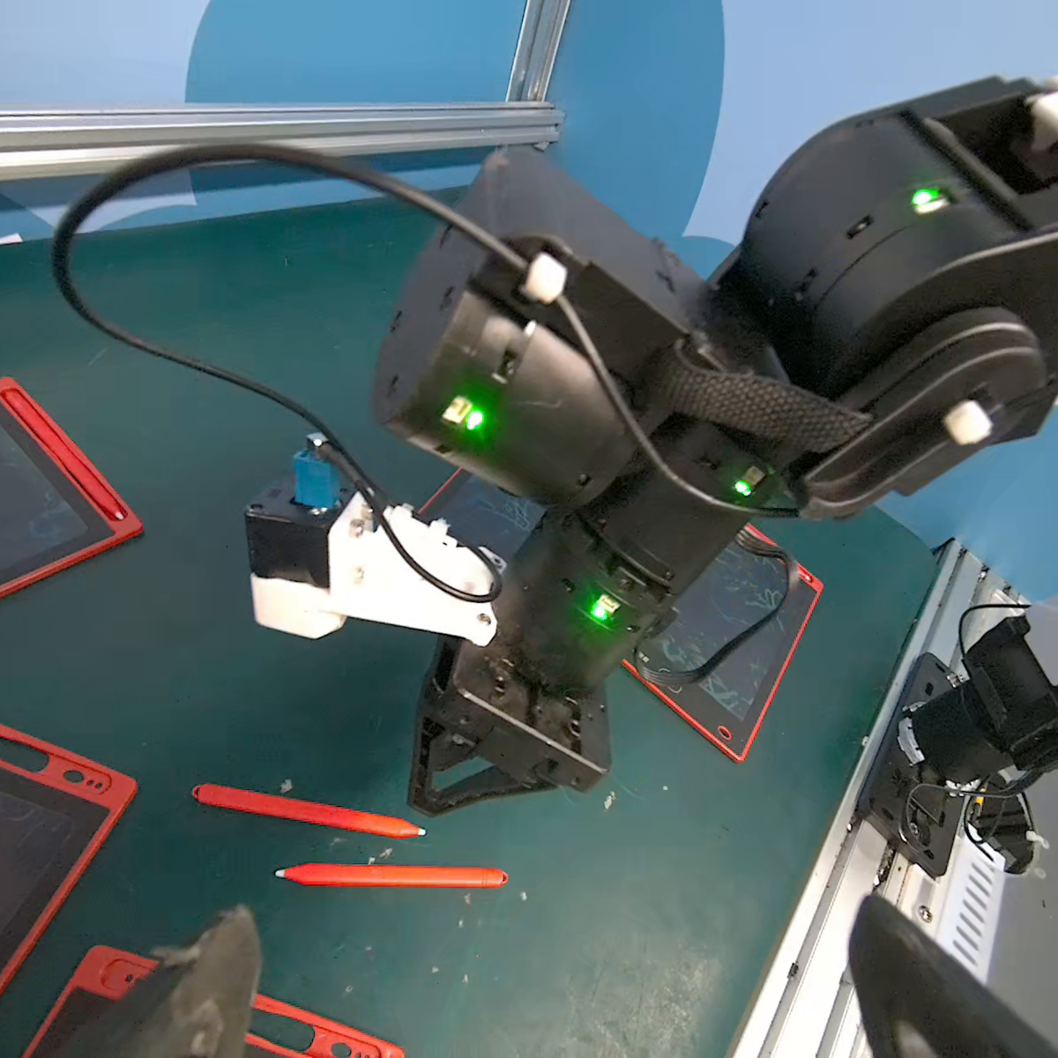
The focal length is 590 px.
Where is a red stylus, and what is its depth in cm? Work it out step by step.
Position in the image: (274, 806)
Endpoints: (191, 791), (424, 833)
Span in the image = sqrt((424 - 191)^2 + (833 - 791)^2) = 237 px
Actual span ≈ 11.6 cm
Distance from the camera = focal length * actual span / span in the image = 590 * 11.6 / 237 = 28.9 cm
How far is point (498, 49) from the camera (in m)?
0.66
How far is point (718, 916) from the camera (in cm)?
35.1
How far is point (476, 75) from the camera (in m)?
0.66
